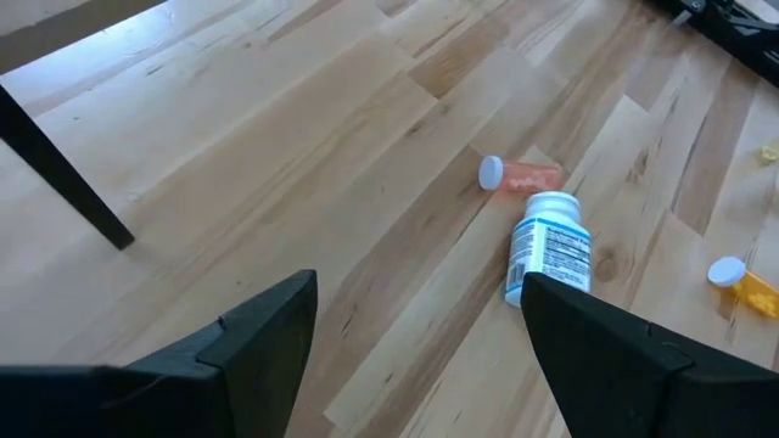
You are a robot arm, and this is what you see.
**After a quarter turn clockwise, is the white bottle seen at <550, 239> above or below the cap seen at <728, 268>?**
Above.

**For someone standing opposite the camera and facing it, is the cap seen at <728, 268> to their left or right of the white bottle seen at <550, 239>?**
Left.

